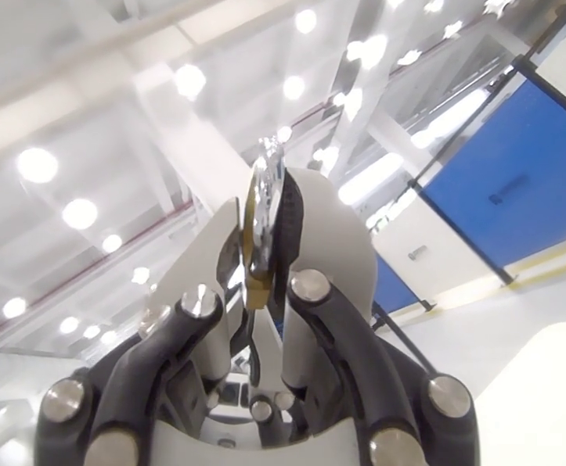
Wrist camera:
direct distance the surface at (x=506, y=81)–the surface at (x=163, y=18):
2.5 metres.
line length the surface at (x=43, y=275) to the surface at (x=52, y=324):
1.3 metres.
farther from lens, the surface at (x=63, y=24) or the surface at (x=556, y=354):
The surface at (x=63, y=24).
